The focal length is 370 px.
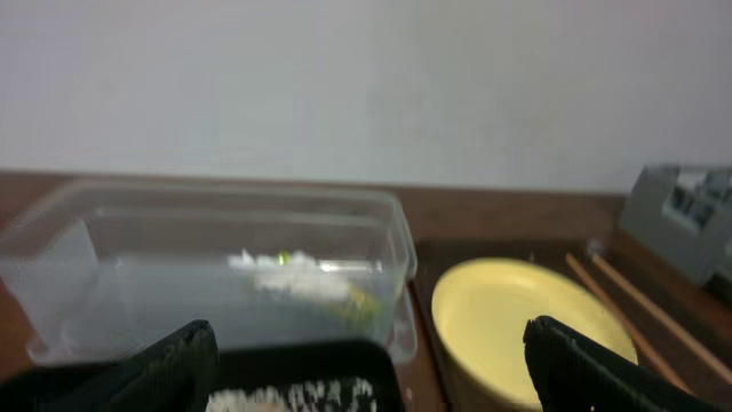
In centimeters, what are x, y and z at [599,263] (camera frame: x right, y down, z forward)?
(29.6, 7.4, 47.4)

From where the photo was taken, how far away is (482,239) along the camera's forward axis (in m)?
0.489

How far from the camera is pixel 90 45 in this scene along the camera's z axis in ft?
1.643

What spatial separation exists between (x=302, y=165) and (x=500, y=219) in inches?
12.81

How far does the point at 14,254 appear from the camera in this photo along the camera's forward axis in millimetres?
277

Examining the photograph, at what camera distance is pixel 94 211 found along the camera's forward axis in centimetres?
36.2

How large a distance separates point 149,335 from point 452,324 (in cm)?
26.8

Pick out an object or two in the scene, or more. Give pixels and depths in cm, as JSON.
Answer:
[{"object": "wall", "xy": [366, 79], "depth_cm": 55.6}]

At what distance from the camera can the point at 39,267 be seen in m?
0.252

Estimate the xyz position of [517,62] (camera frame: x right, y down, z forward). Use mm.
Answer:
(226, -220, 564)

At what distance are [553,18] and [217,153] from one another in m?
0.547

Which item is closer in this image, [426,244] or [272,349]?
[272,349]

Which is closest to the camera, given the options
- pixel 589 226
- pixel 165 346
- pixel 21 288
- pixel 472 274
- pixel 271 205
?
pixel 165 346

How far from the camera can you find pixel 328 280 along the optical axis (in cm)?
28.0

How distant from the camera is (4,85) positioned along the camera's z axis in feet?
1.686

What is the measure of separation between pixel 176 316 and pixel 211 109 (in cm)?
36.2

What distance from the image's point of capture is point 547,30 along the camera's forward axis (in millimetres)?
547

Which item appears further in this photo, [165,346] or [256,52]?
[256,52]
